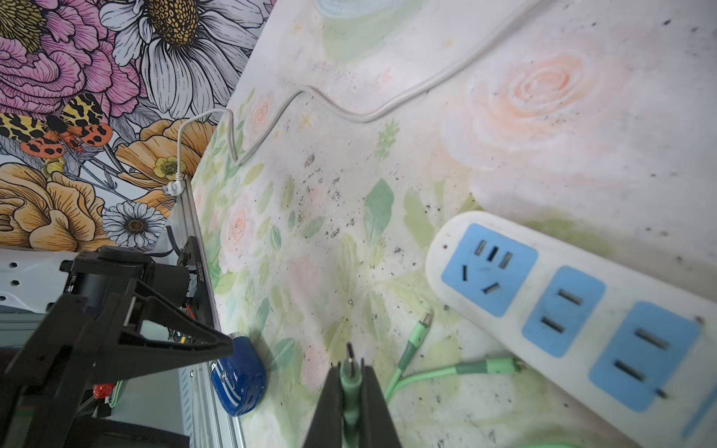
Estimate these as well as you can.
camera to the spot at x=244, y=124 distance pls 44.5 centimeters
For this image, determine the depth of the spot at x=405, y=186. 20.3 centimeters
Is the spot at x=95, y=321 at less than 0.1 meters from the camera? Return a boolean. false
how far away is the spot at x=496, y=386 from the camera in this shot 13.8 centimeters
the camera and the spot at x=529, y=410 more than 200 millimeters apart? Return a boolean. false
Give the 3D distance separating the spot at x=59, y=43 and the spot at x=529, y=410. 73.1 centimeters
